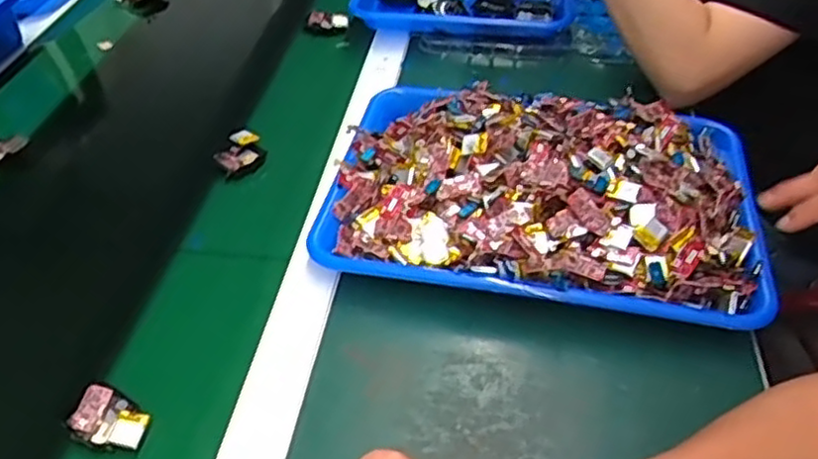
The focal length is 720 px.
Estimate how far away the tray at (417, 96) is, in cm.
57.3
